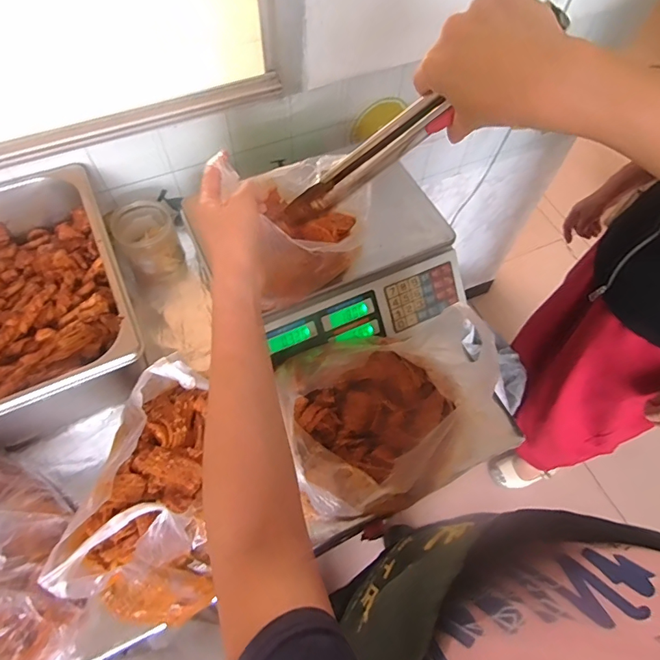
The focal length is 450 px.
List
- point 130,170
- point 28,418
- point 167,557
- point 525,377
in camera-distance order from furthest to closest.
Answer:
1. point 525,377
2. point 130,170
3. point 28,418
4. point 167,557

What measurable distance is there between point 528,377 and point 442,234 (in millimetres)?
634

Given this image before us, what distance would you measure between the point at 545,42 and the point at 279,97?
0.479 meters

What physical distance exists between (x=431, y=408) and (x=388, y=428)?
0.059m

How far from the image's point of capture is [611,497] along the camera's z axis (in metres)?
1.324

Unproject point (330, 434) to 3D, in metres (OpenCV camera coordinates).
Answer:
(0.000, 0.126, 0.539)

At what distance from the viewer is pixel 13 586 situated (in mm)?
440

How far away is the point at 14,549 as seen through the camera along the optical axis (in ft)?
1.515

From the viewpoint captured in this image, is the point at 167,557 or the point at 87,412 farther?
the point at 87,412

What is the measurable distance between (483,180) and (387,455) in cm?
78.0

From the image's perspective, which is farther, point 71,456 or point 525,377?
point 525,377

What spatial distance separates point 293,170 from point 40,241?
0.375 metres

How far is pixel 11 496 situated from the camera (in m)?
0.486

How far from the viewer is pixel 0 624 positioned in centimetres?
42.5

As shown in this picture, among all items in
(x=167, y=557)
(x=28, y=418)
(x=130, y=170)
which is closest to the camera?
(x=167, y=557)

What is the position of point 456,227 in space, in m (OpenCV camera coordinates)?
(0.332, -0.268, 1.173)

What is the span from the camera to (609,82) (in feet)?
0.877

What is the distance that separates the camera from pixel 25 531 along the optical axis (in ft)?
1.564

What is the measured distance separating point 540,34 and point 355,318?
15.31 inches

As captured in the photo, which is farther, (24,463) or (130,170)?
(130,170)

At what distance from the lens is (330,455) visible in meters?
0.513

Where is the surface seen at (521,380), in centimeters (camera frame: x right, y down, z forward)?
(47.9, 12.8, 112.1)

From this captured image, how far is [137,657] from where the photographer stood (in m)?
0.581
